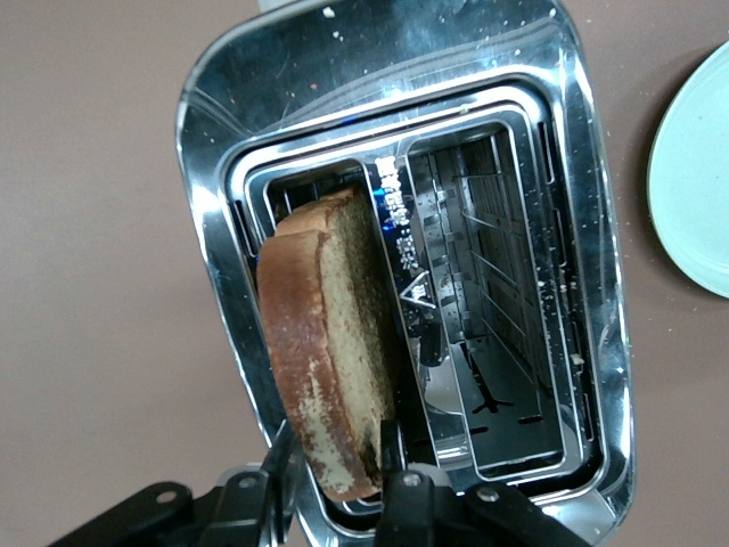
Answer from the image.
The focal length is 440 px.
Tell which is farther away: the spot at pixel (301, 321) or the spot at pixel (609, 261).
The spot at pixel (609, 261).

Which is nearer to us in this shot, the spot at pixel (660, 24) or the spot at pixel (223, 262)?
The spot at pixel (223, 262).

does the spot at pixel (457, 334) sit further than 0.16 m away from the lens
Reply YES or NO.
YES.

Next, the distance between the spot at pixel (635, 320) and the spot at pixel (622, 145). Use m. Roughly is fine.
0.14 m.

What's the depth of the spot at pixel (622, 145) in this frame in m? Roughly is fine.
0.32 m.

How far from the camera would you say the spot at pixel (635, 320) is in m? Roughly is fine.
0.35 m.

